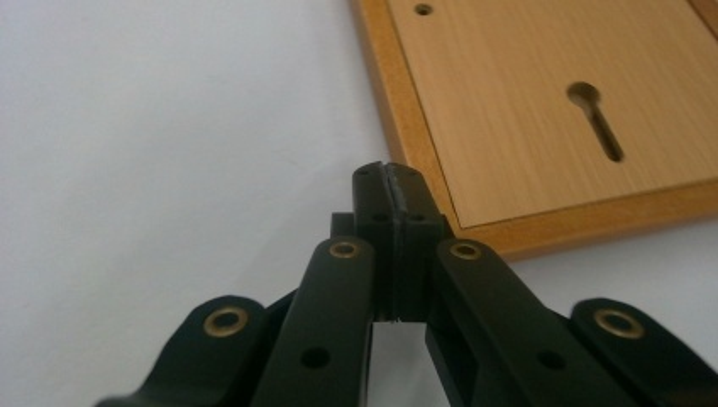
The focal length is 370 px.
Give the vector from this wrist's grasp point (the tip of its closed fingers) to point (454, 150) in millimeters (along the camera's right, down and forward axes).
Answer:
(24, -11, 2)

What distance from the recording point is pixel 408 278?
0.080 m

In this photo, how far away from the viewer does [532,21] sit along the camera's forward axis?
0.137 m

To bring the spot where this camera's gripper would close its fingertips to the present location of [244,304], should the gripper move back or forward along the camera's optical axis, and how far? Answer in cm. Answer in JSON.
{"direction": "back", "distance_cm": 4.7}

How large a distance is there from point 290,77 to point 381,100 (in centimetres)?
4.0

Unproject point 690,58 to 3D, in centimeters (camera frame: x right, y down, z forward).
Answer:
(11.5, -5.1, 12.7)

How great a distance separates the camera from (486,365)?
0.180ft

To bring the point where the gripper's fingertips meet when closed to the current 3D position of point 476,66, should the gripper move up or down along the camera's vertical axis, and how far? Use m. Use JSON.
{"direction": "up", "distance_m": 0.042}

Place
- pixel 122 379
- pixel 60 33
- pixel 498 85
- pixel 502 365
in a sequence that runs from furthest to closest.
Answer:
pixel 60 33 → pixel 498 85 → pixel 122 379 → pixel 502 365

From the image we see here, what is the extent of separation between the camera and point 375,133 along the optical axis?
5.20 inches

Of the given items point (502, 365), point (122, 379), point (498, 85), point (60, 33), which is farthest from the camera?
point (60, 33)

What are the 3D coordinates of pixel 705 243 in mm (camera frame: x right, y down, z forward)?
(110, 13, 116)

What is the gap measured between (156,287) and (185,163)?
0.042m

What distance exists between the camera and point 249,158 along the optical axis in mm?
128

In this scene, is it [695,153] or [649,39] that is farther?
[649,39]

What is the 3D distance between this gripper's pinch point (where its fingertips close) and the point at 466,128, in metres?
0.035

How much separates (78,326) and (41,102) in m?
0.087

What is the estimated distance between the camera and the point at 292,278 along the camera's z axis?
112mm

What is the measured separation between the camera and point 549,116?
4.59 inches

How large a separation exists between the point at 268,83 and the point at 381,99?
0.152 feet

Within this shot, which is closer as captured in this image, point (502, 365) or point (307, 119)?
point (502, 365)

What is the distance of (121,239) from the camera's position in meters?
0.116

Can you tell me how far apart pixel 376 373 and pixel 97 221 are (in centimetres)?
10.0

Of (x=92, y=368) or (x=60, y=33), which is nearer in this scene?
(x=92, y=368)

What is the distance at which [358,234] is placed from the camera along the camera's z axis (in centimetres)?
8.0

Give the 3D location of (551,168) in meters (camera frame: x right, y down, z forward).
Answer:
(0.056, -0.010, 0.107)
